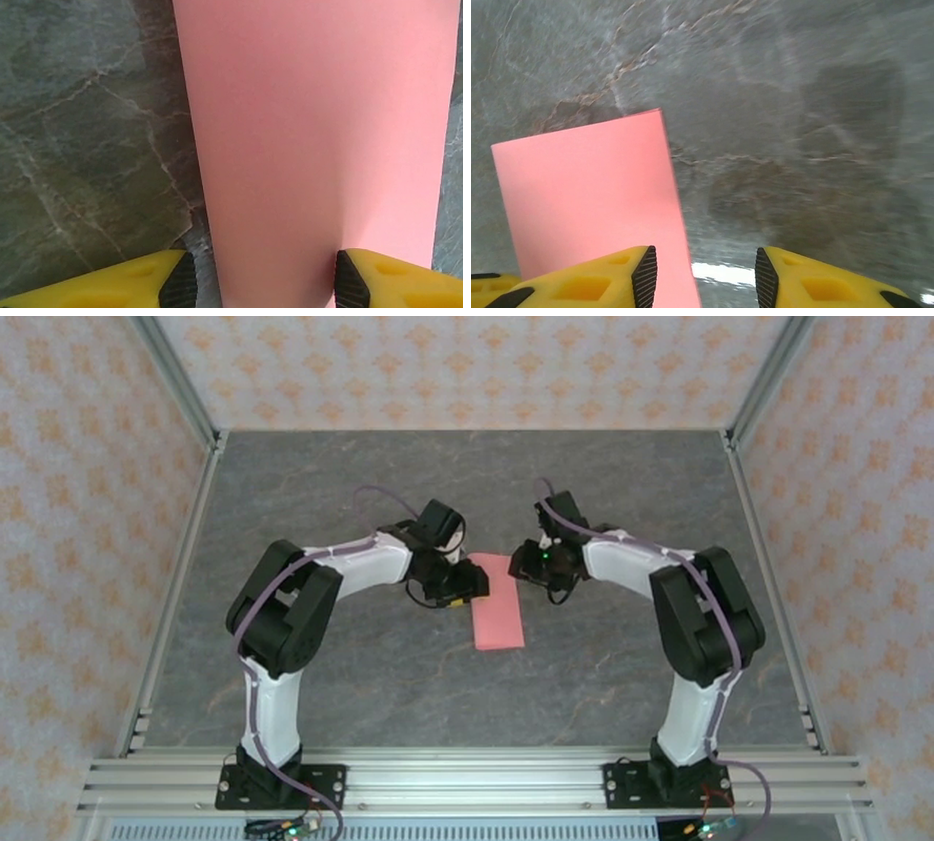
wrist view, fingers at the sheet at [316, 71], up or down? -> up
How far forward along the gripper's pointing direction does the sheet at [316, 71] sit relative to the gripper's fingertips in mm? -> 10
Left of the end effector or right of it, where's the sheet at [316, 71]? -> right
